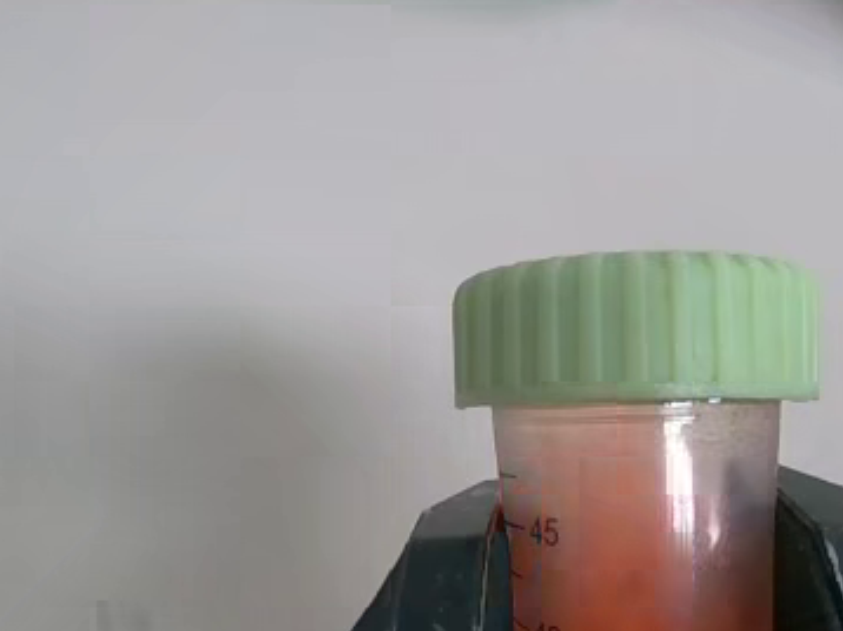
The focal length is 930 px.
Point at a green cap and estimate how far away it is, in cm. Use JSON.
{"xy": [644, 326], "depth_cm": 7.6}
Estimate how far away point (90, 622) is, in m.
0.170
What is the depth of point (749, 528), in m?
0.082
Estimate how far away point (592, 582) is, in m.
0.081
